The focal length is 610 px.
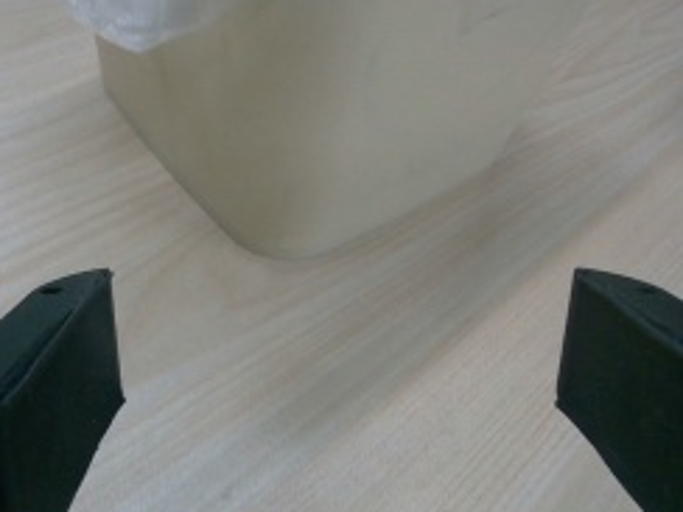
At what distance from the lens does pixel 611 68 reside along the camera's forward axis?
358 mm

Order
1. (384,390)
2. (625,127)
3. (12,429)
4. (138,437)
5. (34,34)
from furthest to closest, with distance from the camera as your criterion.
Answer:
(625,127), (34,34), (384,390), (138,437), (12,429)

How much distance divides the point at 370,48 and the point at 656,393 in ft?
0.36

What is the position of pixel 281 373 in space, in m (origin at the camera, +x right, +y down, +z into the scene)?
(-0.019, 0.037, 0.188)

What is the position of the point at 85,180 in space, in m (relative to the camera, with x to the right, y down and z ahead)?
(-0.097, -0.028, 0.222)

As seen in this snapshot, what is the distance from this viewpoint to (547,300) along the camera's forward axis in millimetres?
231

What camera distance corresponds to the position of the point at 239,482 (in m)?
0.16

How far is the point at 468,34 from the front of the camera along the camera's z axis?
180 mm

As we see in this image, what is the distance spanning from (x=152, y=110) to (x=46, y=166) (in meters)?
0.05

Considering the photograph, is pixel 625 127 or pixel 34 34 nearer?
pixel 34 34

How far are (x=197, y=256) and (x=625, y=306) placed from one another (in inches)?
6.06

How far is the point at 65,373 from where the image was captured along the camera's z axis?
77 mm

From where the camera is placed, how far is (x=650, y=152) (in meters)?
0.31

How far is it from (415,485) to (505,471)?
1.13 inches

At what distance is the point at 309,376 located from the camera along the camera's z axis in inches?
7.48

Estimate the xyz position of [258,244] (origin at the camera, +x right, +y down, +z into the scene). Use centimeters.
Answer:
(-2.9, -0.4, 21.2)

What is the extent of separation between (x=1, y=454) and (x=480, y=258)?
0.20 m

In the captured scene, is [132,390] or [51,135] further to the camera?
[51,135]

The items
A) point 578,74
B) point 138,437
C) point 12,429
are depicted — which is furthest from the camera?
point 578,74

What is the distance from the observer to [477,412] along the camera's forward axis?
7.63 inches

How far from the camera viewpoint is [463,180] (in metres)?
0.26

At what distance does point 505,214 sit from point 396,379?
0.10 m

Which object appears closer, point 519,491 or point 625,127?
point 519,491
